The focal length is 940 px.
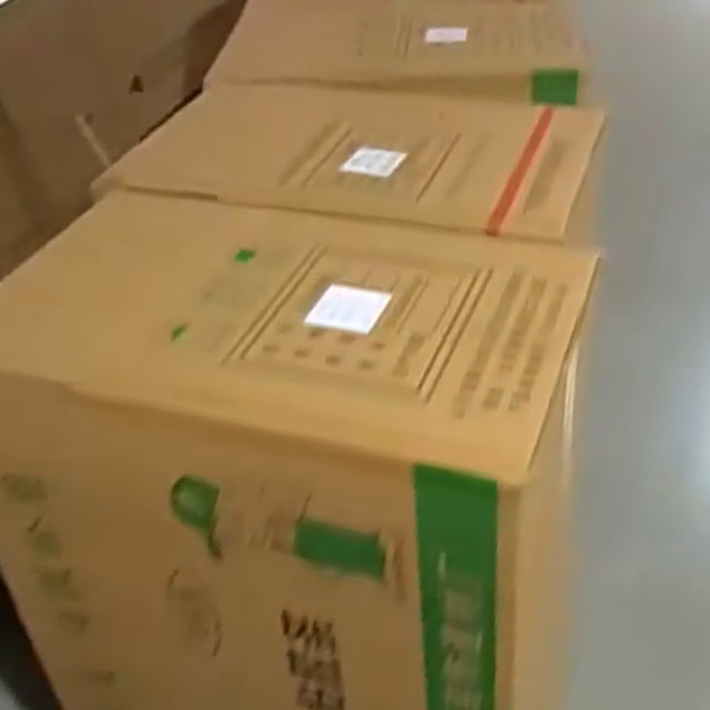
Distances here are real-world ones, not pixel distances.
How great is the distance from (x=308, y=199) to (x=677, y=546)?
169.2 cm

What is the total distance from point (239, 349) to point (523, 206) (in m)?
0.46

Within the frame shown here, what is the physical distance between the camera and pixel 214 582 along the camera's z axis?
1.12 m

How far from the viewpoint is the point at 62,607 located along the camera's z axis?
1298 millimetres

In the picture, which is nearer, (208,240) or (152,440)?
(152,440)

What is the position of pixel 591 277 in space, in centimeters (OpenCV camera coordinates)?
(28.6, -9.5, 112.8)

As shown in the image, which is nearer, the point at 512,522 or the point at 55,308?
the point at 512,522

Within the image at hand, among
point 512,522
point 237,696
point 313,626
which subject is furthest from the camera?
point 237,696

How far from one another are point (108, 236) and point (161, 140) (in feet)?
1.09

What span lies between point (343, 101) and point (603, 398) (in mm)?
1467

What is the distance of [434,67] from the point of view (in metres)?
1.75

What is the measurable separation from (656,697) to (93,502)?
6.018 feet

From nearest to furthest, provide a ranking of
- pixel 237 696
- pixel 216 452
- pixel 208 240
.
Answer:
1. pixel 216 452
2. pixel 208 240
3. pixel 237 696

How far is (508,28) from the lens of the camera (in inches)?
72.78

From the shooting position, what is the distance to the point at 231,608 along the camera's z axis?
3.770 ft

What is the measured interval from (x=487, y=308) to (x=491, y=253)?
0.404 ft

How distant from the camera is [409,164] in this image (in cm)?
141.4

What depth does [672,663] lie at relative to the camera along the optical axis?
7.930 feet

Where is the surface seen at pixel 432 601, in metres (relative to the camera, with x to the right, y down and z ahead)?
(0.082, 0.259, 0.992)

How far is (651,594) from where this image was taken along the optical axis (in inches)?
98.86

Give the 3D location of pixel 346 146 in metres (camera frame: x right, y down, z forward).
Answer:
(-0.013, -0.324, 1.458)

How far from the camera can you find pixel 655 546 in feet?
8.39

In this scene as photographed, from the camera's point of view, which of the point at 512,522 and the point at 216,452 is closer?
the point at 512,522
